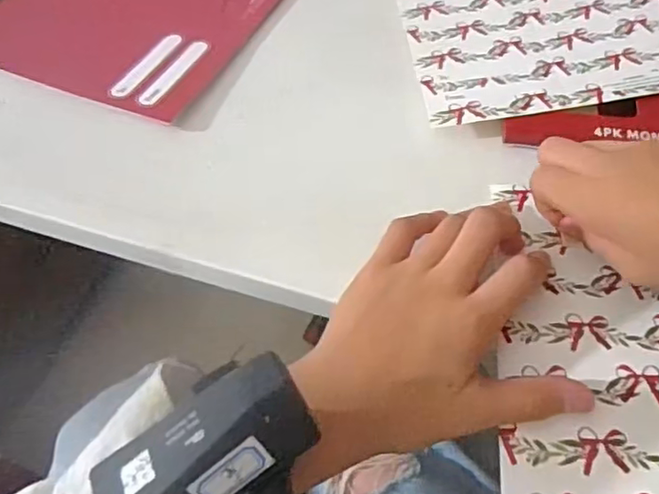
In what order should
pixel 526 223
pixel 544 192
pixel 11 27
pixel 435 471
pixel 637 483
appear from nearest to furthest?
pixel 637 483
pixel 544 192
pixel 526 223
pixel 435 471
pixel 11 27

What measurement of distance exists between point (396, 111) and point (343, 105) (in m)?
0.034

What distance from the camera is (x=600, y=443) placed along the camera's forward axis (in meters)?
0.253

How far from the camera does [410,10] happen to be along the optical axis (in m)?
0.401

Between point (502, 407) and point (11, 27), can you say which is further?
point (11, 27)

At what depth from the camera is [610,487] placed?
0.244 m

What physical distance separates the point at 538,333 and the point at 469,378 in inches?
1.98

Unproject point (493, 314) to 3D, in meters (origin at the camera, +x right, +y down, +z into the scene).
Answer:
(0.072, 0.029, 0.259)

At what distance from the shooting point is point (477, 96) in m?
0.349

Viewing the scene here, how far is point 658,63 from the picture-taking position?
0.340 m

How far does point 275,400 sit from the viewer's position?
0.680 feet

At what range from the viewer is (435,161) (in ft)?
1.139

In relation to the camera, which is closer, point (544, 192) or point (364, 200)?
point (544, 192)

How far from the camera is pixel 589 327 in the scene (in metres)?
0.279

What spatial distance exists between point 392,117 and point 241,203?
0.105m

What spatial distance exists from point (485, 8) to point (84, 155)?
0.891ft

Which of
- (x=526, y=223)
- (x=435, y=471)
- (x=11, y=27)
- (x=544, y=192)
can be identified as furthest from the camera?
(x=11, y=27)

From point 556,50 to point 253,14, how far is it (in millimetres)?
208

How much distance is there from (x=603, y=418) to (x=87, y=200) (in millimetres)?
279

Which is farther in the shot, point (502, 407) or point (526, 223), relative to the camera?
point (526, 223)

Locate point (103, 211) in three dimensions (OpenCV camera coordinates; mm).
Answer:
(-118, -21, 339)

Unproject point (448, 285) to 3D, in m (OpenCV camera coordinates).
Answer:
(0.053, 0.016, 0.265)

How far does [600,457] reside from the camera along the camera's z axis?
0.822 feet
